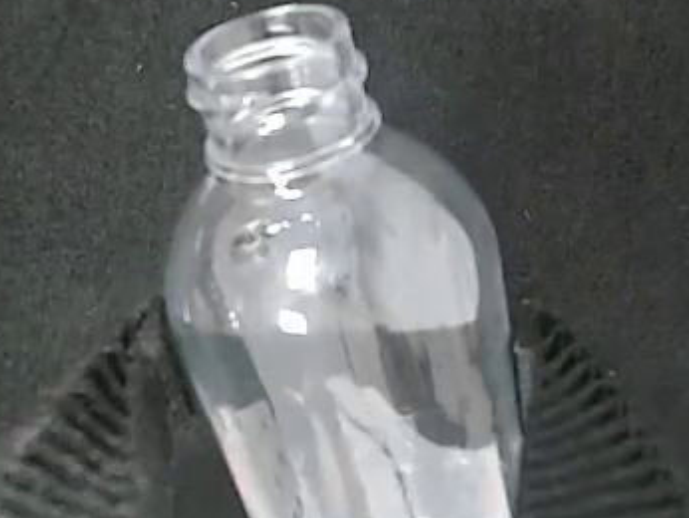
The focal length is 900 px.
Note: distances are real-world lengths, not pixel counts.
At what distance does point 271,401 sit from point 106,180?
8.5 cm

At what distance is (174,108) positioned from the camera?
19.0 centimetres

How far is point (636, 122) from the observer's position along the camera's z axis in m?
0.20

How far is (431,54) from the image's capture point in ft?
0.64

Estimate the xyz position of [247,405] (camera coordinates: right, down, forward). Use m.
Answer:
(-0.014, 0.020, 0.128)

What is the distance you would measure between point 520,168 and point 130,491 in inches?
5.06

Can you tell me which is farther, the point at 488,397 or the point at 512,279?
the point at 512,279

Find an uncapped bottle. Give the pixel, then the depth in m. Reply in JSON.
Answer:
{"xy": [315, 244], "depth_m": 0.120}

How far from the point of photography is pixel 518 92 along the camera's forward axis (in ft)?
0.66

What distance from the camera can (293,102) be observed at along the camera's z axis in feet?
0.39

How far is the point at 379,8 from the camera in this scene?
0.19m

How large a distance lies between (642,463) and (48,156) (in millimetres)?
137

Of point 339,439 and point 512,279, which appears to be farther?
point 512,279

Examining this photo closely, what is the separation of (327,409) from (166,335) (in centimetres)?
2.5

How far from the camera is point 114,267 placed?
19.6 centimetres

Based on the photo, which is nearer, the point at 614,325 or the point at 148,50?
the point at 148,50

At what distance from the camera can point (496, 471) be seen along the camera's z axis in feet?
0.44

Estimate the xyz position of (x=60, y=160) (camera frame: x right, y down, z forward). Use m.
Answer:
(-0.060, -0.021, 0.190)
